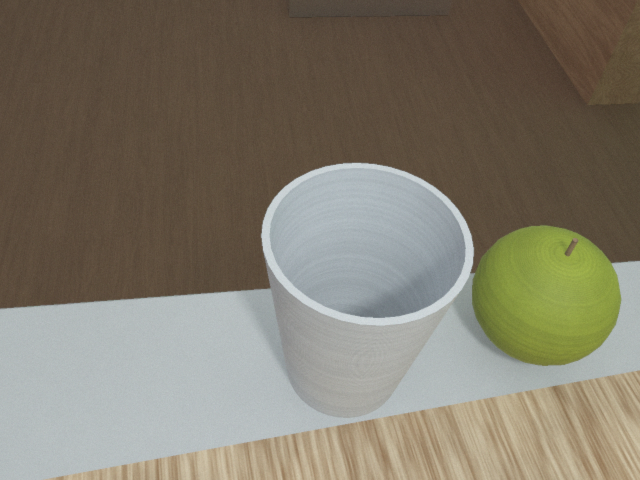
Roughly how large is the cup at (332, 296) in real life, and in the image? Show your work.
Physical size ≈ 10.4 cm
Edges: (286, 367), (413, 175)
Apparent size = √((413 − 286)² + (367 − 175)²) = 230 px
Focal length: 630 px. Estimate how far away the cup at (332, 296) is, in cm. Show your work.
Depth = focal length × physical size ÷ apparent size = 630 × 10.4 ÷ 230 = 28.5 cm
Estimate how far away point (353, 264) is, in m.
0.30
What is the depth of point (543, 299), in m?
0.28
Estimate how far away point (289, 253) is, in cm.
27.3
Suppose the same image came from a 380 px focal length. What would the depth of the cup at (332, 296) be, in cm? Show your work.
Depth = focal length × physical size ÷ apparent size = 380 × 10.4 ÷ 230 = 17.2 cm
